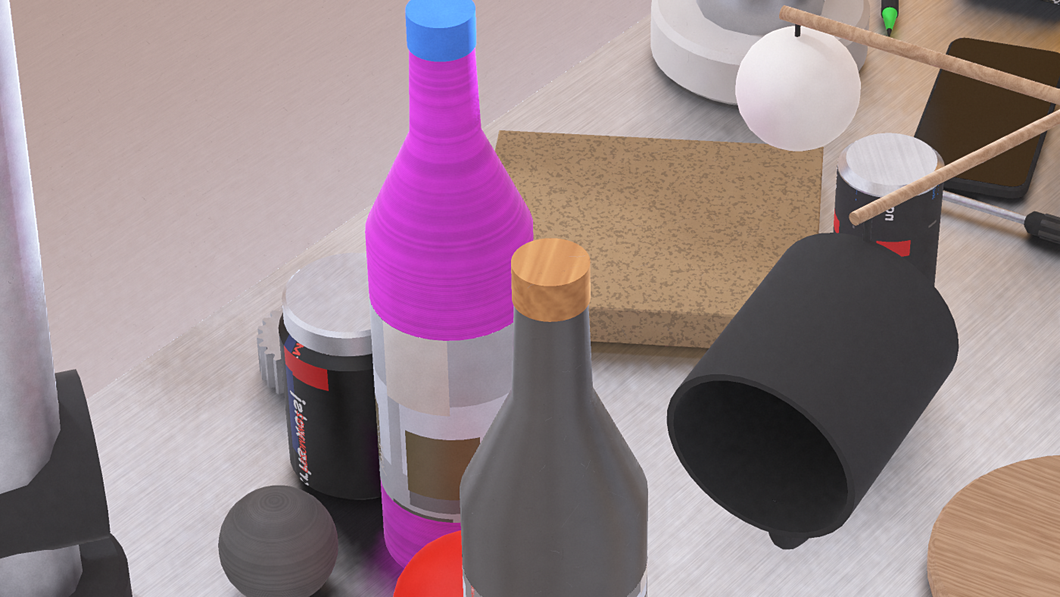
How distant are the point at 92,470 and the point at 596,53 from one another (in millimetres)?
575

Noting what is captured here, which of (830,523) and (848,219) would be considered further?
(848,219)

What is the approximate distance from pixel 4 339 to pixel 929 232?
1.585 ft

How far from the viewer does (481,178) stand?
1.266 meters

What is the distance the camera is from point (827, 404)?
3.465 feet

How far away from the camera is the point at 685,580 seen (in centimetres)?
138.5

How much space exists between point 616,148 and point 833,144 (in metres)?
0.134

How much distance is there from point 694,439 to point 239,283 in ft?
4.981

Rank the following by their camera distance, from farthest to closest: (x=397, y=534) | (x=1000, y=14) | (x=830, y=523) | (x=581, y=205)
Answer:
1. (x=1000, y=14)
2. (x=581, y=205)
3. (x=397, y=534)
4. (x=830, y=523)

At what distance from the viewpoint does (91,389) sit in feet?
8.137

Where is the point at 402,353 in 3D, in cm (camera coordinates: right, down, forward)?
(-5.8, 2.5, 130.7)

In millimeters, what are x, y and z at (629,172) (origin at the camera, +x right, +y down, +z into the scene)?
(56, -70, 1612)

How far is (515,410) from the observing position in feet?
3.683

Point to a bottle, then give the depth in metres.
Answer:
(553, 455), 1.119 metres

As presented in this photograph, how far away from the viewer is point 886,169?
4.659ft

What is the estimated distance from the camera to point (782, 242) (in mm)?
1558

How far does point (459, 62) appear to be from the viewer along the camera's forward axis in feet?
4.046

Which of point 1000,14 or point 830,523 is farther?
point 1000,14
